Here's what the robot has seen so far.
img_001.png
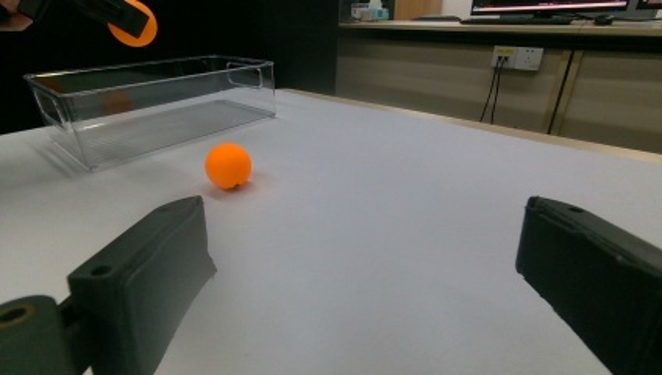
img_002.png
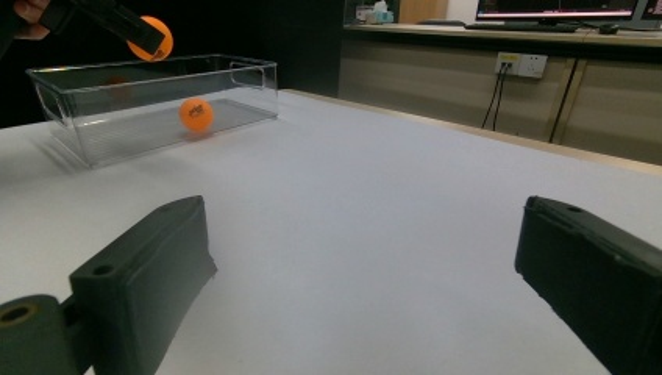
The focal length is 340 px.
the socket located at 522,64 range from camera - 129.2 cm
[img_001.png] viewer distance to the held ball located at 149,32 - 30.6 cm
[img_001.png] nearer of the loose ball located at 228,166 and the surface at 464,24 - the loose ball located at 228,166
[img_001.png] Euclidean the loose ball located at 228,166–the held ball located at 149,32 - 14.9 cm
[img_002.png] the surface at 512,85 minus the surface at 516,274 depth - 115.8 cm
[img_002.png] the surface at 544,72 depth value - 128.3 cm
